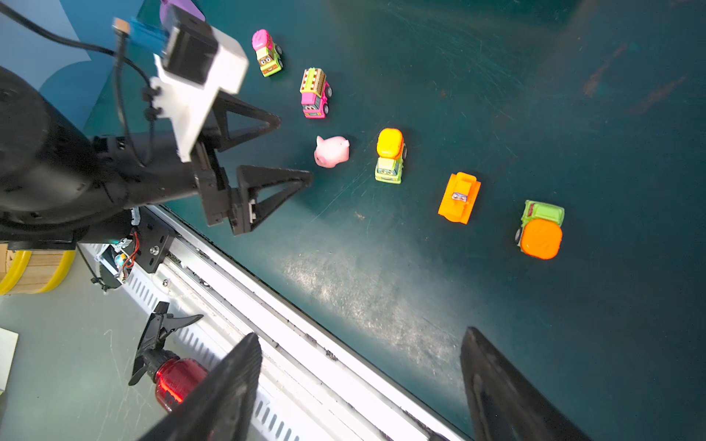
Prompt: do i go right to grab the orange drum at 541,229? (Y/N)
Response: Y

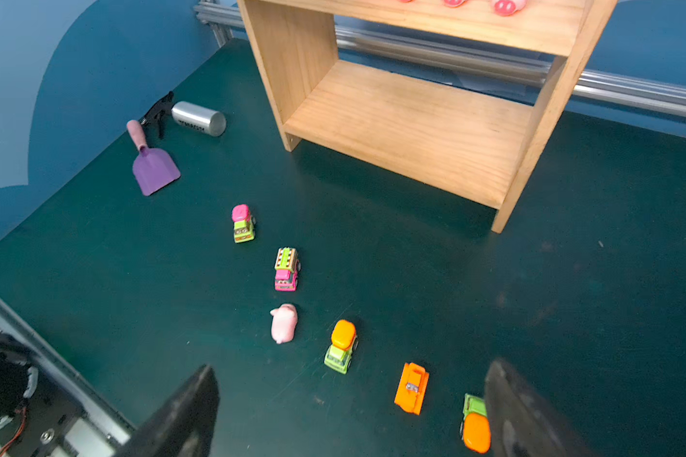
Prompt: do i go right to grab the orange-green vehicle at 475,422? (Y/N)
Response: Y

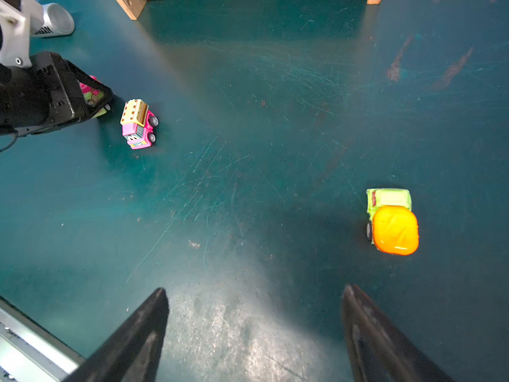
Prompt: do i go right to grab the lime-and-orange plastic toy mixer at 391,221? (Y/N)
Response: Y

